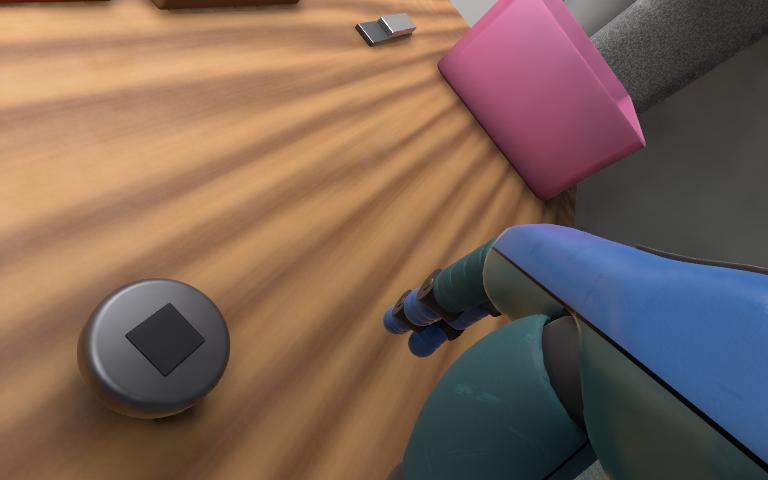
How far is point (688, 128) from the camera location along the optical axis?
121.8 cm

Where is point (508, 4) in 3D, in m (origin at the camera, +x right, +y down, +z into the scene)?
(0.162, -0.306, 0.573)

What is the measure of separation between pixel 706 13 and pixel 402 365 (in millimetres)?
1059

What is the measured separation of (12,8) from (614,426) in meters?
0.324

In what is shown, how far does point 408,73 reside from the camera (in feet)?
1.873

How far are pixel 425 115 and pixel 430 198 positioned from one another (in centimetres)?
14.5

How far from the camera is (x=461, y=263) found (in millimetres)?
154

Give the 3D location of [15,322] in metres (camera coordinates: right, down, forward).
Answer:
(-0.143, 0.032, 0.172)

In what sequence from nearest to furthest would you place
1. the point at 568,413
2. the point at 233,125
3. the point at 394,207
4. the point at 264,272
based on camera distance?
the point at 568,413
the point at 264,272
the point at 233,125
the point at 394,207

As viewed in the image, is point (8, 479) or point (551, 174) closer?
point (8, 479)

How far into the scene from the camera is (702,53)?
0.951 meters

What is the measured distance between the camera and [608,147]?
60.5 centimetres

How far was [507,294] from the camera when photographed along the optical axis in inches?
4.34

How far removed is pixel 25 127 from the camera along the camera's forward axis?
21.0cm

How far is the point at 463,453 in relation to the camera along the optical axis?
0.082 m

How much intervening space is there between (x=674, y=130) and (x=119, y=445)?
1.452 metres

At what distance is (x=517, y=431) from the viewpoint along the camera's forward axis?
0.077 m

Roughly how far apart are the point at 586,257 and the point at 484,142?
0.582 metres

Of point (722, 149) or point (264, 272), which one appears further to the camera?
point (722, 149)

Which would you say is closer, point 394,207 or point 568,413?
point 568,413

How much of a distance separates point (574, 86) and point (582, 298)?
23.24 inches

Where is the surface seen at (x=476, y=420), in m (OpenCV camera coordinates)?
(0.017, 0.033, 0.081)

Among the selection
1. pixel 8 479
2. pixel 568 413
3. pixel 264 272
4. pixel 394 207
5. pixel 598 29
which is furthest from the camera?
pixel 598 29
